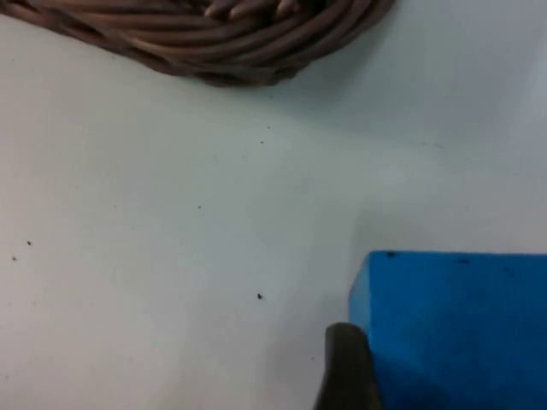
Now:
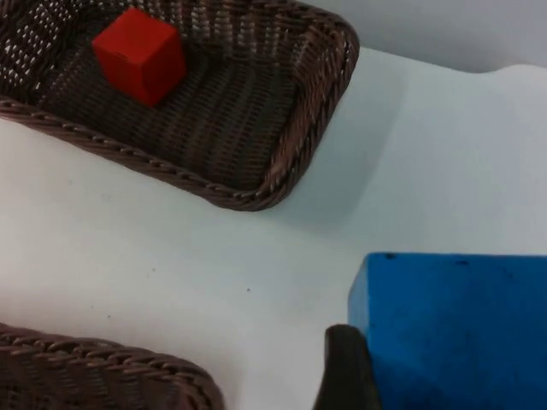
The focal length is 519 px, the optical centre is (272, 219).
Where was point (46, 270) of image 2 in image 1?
out of view
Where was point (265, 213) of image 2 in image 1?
[302, 108]
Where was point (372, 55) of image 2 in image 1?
out of view
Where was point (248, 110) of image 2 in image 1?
out of view
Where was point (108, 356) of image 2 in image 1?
out of view
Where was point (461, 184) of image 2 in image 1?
out of view
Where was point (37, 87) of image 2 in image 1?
out of view
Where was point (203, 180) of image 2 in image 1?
out of view
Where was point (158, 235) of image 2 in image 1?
[46, 159]
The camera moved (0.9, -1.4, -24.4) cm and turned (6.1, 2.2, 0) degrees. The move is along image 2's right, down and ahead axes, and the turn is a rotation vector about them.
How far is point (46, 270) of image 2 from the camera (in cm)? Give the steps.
In image 1: out of view, so can't triangulate
Depth ≈ 40.5 cm
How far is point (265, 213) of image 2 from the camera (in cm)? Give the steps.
In image 1: (302, 108)
Lens distortion: small
Without the rotation = (302, 108) rotated by (-6.1, -2.2, 0) degrees = (282, 165)
Disparity in y = 165 − 213 = -48 px
Pixels from centre = 165 − 219 = -54 px
Depth = (focal length × move down − pixels from centre × move ahead) ÷ disparity = (519 × (-1.4) − (-54) × (-24.4)) ÷ (-48) = (-726.6 − 1317.6) ÷ (-48) = -2044.2 ÷ (-48) = 42.6 cm
